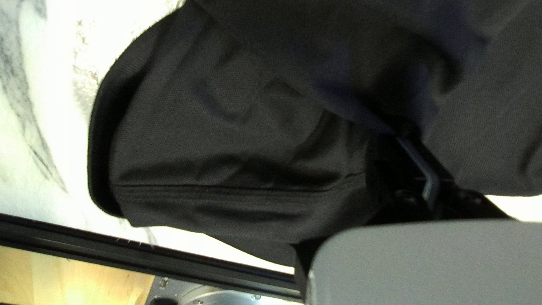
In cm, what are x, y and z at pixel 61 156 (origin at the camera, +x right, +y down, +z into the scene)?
(-13.4, -0.2, 19.3)

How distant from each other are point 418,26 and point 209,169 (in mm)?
119

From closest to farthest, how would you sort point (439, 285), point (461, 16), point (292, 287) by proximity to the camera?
point (439, 285) < point (461, 16) < point (292, 287)

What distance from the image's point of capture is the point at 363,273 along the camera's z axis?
0.067 meters

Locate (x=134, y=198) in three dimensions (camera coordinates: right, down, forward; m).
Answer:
(-0.069, 0.020, 0.153)

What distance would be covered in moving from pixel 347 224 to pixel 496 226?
0.339 ft

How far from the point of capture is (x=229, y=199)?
16.2 cm

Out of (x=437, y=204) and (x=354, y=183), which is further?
(x=354, y=183)

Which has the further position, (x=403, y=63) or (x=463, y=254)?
(x=403, y=63)

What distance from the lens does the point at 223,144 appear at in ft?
0.507

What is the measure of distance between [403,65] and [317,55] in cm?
4.2

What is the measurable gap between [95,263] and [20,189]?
7.7cm

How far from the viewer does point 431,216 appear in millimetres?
102

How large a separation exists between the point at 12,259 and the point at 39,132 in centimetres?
16.4

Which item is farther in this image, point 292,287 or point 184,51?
point 292,287

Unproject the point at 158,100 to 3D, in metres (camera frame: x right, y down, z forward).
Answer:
(-0.051, -0.026, 0.137)

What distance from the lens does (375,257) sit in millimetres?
70

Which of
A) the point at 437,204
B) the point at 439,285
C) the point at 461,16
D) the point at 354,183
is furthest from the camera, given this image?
the point at 354,183

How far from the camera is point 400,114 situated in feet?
0.502

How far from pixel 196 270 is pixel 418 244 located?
225 millimetres

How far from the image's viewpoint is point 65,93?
16.8 cm

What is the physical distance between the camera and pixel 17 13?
0.466 ft

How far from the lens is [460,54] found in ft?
0.469
